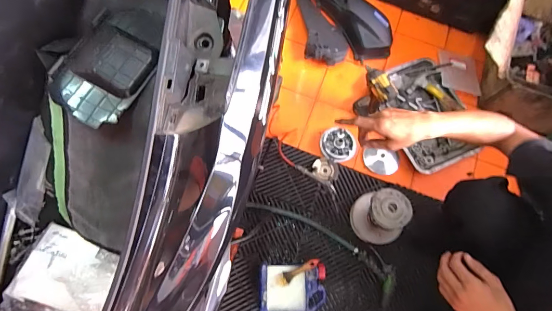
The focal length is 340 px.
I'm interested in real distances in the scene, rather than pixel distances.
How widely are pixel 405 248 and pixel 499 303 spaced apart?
46.0 cm

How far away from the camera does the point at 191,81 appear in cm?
34.3

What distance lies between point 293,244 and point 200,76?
786 mm

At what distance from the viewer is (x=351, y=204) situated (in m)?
1.066

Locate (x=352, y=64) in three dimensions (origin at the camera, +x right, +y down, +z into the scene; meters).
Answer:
(0.269, -0.319, 1.183)

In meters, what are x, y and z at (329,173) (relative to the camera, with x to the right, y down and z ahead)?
(0.173, 0.059, 1.085)

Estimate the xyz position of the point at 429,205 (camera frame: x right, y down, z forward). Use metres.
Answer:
(0.471, 0.154, 1.034)

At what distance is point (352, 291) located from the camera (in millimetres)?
1002

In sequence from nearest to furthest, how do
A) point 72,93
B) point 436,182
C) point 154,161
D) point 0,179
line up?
point 154,161 → point 72,93 → point 0,179 → point 436,182

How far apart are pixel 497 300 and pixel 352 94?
0.746m

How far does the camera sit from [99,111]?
0.418 metres

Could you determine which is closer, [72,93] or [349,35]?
[72,93]

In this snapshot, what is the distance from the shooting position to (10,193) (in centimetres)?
52.3

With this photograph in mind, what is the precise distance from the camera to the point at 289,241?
3.387 ft

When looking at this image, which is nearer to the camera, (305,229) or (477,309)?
(477,309)

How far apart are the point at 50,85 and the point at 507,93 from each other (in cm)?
126.3

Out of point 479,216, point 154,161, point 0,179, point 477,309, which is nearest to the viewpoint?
point 154,161

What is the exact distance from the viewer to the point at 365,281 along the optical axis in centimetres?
99.8

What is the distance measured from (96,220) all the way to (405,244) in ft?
2.880

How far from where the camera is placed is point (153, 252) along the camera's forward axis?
0.339 meters

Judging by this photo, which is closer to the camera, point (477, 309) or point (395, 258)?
point (477, 309)

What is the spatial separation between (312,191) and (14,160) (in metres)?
0.770

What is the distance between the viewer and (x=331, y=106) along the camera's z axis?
1157 millimetres
